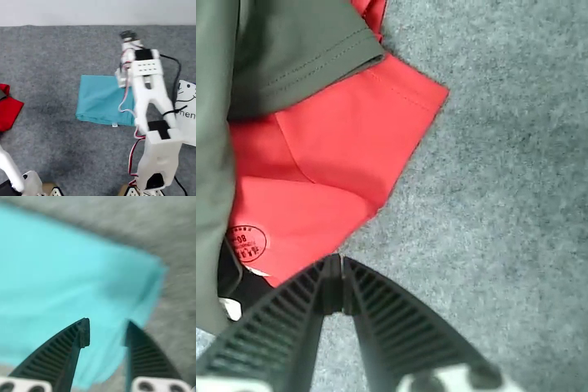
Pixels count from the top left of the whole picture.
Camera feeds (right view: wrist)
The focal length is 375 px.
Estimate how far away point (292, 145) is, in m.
0.228
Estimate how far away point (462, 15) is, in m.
0.237
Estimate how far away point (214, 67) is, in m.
0.189
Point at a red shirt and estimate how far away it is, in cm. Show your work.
Position in the image: (332, 159)
Opposite edges: (229, 220), (445, 88)
Apparent span = sqrt((445 - 229)**2 + (220 - 88)**2) = 253 px
Real span ~ 15.2 cm
Distance from the camera = focal length * real span / apparent span = 375 * 15.2 / 253 = 22.5 cm
